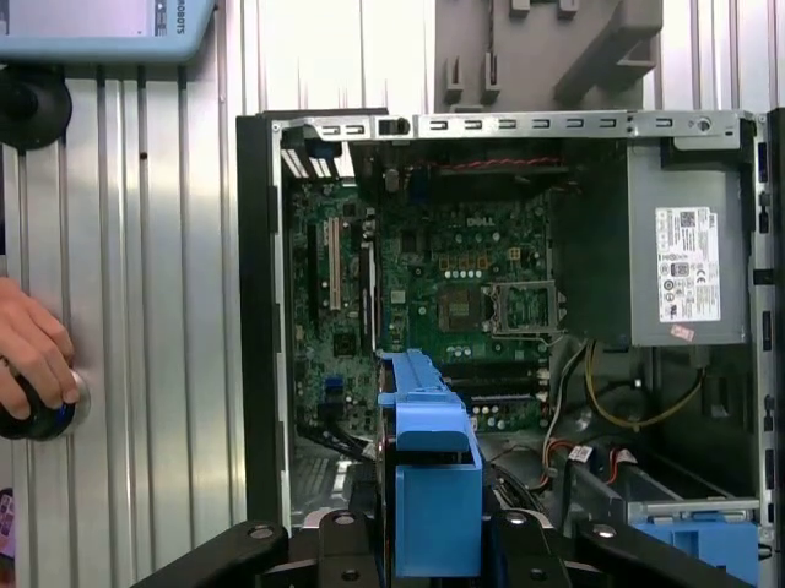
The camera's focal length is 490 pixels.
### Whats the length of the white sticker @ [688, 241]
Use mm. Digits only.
77

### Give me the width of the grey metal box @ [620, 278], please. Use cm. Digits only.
15.4

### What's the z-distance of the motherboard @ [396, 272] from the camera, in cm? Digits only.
46.6

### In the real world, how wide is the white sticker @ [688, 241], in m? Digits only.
0.043

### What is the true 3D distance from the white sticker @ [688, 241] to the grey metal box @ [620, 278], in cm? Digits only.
5.0

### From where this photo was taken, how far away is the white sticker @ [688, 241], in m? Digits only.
0.328

